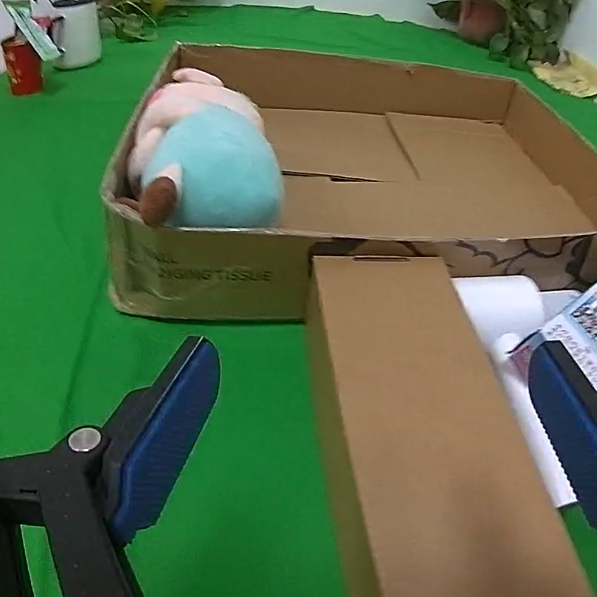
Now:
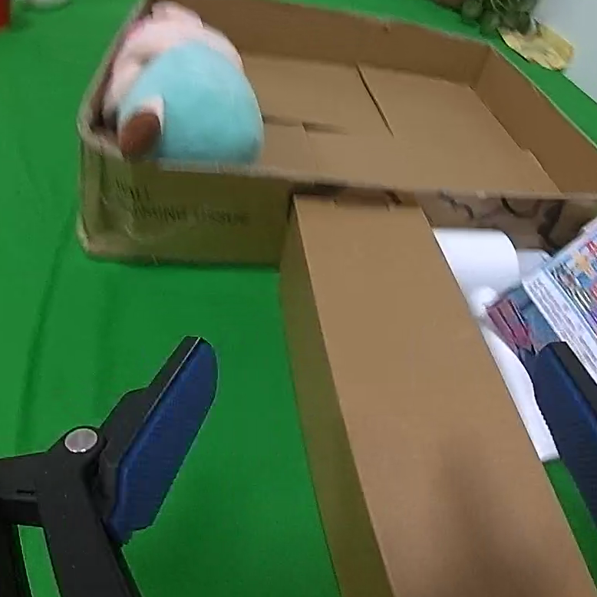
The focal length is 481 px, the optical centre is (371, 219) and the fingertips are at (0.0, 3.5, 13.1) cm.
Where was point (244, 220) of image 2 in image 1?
[267, 277]
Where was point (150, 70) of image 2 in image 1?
[169, 137]
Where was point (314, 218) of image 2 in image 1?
[333, 274]
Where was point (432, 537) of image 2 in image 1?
[437, 564]
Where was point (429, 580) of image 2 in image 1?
out of view
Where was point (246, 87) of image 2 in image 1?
[266, 148]
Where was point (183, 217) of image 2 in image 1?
[207, 277]
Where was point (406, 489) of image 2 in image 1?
[413, 519]
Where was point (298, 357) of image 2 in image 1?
[320, 408]
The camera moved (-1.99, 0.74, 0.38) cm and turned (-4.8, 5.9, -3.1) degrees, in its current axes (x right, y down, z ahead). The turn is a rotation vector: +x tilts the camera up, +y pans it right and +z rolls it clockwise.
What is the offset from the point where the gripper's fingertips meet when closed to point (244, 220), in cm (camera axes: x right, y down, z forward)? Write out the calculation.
Same point in image 1: (267, 277)
Lens distortion: small
With the camera's turn undone = (267, 277) rotated by (4.8, -5.9, 3.1) degrees = (213, 230)
Shift in x = 213 - 244 = -31 px
Pixels from centre = 213 - 371 = -158 px
Depth = (focal length * move right - pixels from centre * move ahead) / shift = (481 * (-1.99) - (-158) * 0.38) / (-31) = (-957.19 - (-60.04)) / (-31) = -897.15 / (-31) = 28.9 cm
Right of the camera ~ -7.8 cm
Down from the camera ~ 0.1 cm
Offset = (right, down, depth) - fingertips = (-7.8, 0.1, 28.9) - (0.0, 3.5, 13.1) = (-7.8, -3.4, 15.8) cm
Between the fingers? no
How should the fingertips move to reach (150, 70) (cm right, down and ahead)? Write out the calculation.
Same point in image 1: (169, 137)
Lens distortion: too large to triangulate
Depth ~ 26.7 cm
Right of the camera ~ -13.8 cm
Down from the camera ~ -9.3 cm
Offset = (right, down, depth) - fingertips = (-13.8, -9.3, 26.7) - (0.0, 3.5, 13.1) = (-13.8, -12.8, 13.6) cm
Between the fingers? no
